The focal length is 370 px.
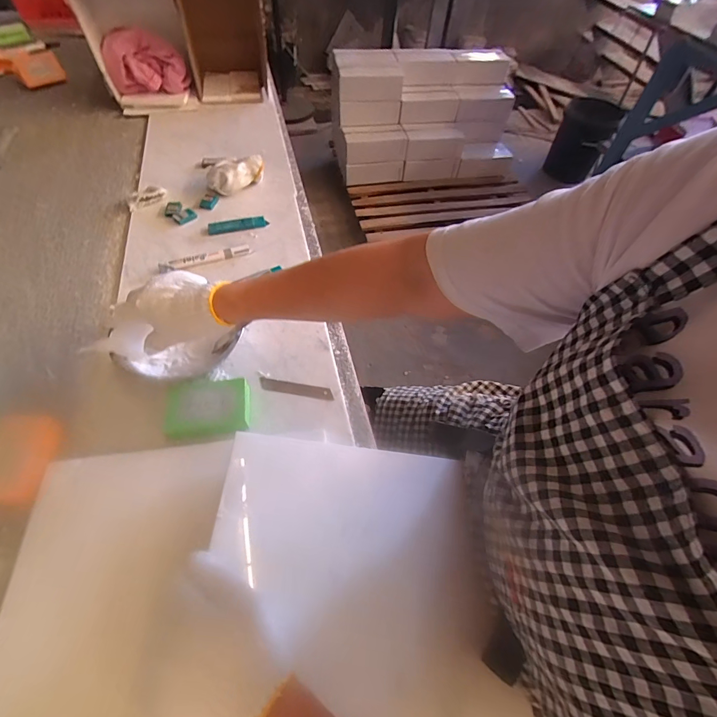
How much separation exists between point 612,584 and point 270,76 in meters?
1.229

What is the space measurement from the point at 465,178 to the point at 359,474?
2.006 m

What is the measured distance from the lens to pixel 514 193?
77.20 inches

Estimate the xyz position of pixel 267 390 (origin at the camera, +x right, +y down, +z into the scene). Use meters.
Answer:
(-0.121, 0.042, 0.485)

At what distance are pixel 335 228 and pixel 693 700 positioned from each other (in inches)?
70.70

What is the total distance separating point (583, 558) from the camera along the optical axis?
0.201 metres

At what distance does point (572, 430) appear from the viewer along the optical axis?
8.95 inches

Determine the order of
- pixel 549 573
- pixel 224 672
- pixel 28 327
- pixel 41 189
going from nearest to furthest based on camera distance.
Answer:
pixel 549 573 → pixel 224 672 → pixel 28 327 → pixel 41 189

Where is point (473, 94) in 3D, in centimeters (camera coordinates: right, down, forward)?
(59.1, -135.9, 189.2)

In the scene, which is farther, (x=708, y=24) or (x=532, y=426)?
(x=708, y=24)

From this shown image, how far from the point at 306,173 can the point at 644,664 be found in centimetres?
229.4

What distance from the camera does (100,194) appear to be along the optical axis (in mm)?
703

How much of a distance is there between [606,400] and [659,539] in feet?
0.230

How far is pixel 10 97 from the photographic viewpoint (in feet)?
2.916

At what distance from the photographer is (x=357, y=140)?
178.3 cm

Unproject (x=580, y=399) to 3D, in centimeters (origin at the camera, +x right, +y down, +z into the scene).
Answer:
(13.4, 2.5, 22.3)

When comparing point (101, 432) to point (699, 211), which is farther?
point (101, 432)

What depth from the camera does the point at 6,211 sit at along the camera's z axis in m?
0.667

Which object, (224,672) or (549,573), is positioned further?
(224,672)

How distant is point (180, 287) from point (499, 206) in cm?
186.9

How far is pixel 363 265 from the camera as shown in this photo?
34.4cm

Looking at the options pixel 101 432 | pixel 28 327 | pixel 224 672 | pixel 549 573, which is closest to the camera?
pixel 549 573

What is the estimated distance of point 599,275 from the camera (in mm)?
242
